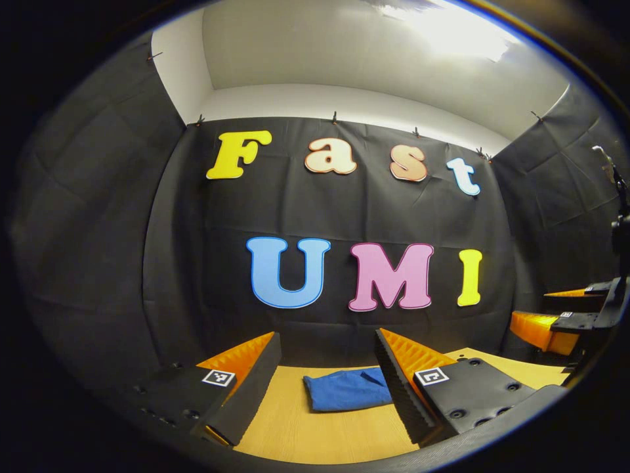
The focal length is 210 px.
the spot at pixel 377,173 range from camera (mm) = 862
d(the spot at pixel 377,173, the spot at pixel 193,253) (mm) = 896
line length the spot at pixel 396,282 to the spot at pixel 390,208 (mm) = 348
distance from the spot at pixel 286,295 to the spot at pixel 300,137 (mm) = 806
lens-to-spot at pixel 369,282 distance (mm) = 772
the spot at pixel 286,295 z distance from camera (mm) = 765
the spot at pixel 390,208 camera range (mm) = 832
